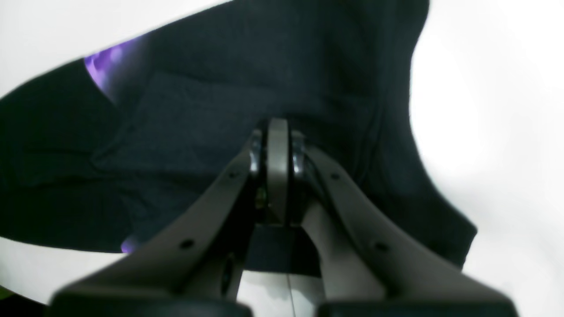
Q: How far is the black cloth located at (212,123) from pixel (495,265)?
A: Straight line: 221 millimetres.
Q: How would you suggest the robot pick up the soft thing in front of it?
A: Pinch a single edge or fold gently and lift slowly so it doesn't bunch up or slip.
Q: Check whether the distance from the camera to pixel (491,139) is below 300 millimetres. Return a boolean.
A: true
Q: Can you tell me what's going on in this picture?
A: A dark gripper reaches over a crumpled black cloth with small purple patches, spread on a bright white surface.
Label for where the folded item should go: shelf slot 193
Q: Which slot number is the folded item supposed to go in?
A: It should go in slot 193.
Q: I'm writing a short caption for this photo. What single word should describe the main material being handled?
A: Fabric
